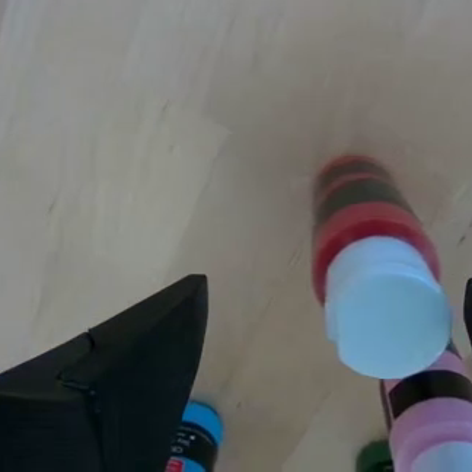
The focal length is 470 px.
Q: On screen, must the pink-and-black bottle near (440,414) move down or up to reach the white cap near (382,305)? Answer in JSON.
A: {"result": "up"}
Q: Holding the pink-and-black bottle near (440,414) in place, does the gripper have to shift left to align with it horizontally? Answer in JSON.
A: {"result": false}
